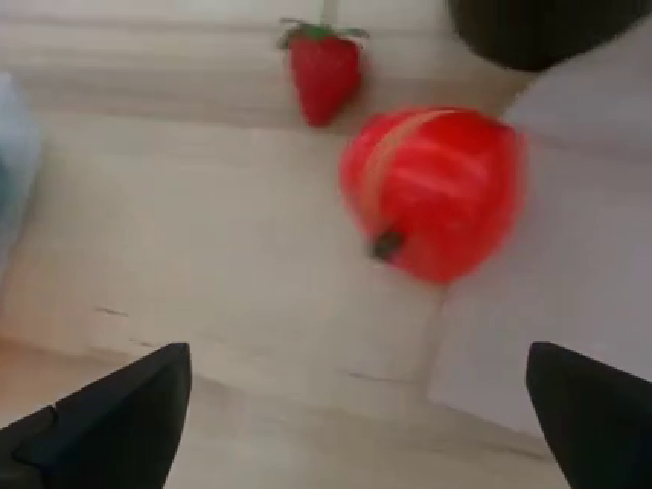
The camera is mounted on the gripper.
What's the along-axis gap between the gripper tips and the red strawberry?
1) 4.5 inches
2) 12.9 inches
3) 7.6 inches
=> 1
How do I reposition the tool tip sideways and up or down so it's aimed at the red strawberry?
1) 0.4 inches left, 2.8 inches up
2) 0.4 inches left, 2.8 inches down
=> 1
